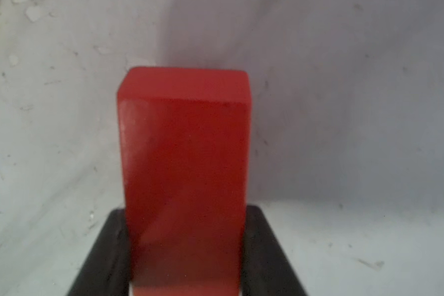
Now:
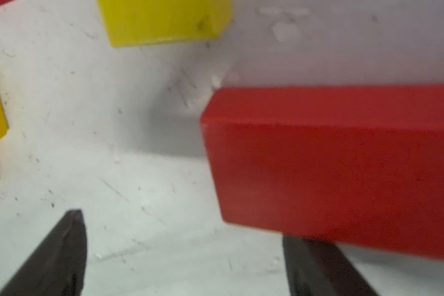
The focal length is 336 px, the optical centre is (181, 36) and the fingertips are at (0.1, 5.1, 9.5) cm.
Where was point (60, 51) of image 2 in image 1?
out of view
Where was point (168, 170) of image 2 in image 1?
out of view
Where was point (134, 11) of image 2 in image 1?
out of view
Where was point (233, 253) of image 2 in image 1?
[61, 222]
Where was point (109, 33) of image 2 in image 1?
out of view
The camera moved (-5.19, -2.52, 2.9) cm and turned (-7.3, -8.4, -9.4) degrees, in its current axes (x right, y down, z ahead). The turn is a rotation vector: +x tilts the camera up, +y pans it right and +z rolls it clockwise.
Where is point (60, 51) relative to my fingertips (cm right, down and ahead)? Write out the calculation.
Same point in image 1: out of view, so can't triangulate
Estimated depth ~ 11.2 cm
Right of the camera = (x - centre x) * depth / focal length = (60 - 181) * 11.2 / 336 = -4.0 cm
Down from the camera = (y - centre y) * depth / focal length = (51 - 36) * 11.2 / 336 = 0.5 cm
Offset = (right, down, depth) - fingertips = (-4.0, 0.5, 11.2) - (0.1, 5.1, 9.5) = (-4.1, -4.6, 1.7) cm
Between the fingers? no
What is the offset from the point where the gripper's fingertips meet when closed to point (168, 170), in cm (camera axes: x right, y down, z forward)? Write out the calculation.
Same point in image 1: out of view, so can't triangulate
Estimated depth ~ 11.0 cm
Right of the camera ~ -0.4 cm
Down from the camera ~ 4.1 cm
Offset = (right, down, depth) - fingertips = (-0.4, 4.1, 11.0) - (0.1, 5.1, 9.5) = (-0.5, -1.0, 1.5) cm
Between the fingers? no
